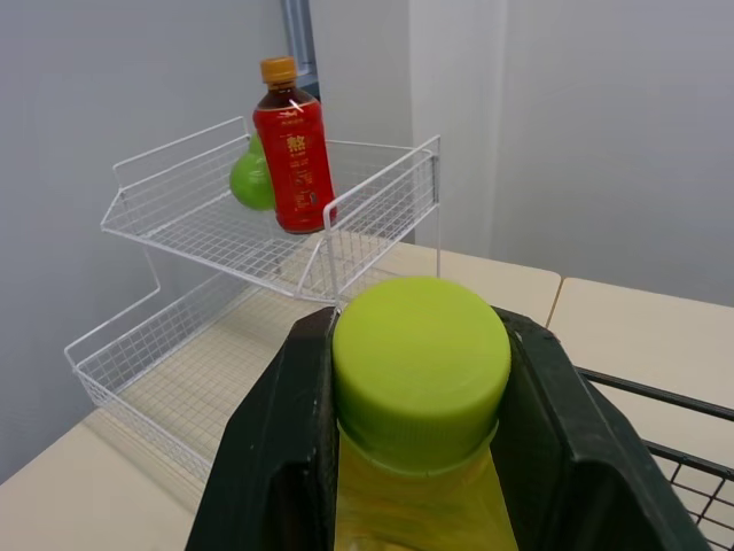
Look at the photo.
Distance of the green cap located at x=421, y=347 from the lens? A rough figure will do.
Answer:
75 millimetres
Do you know how wide the green cap located at x=421, y=347 is? A rough figure will do.
Answer:
28 millimetres
